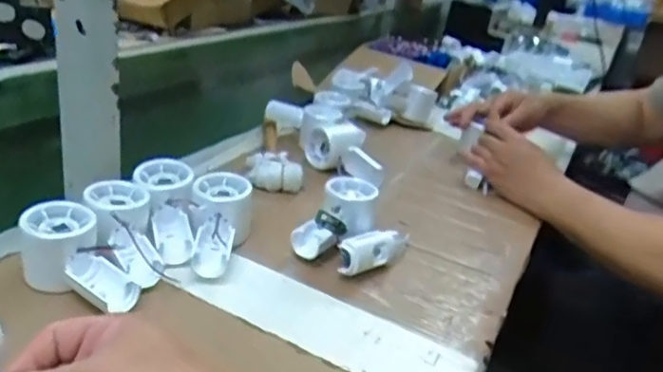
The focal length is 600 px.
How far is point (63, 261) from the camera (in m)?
0.462
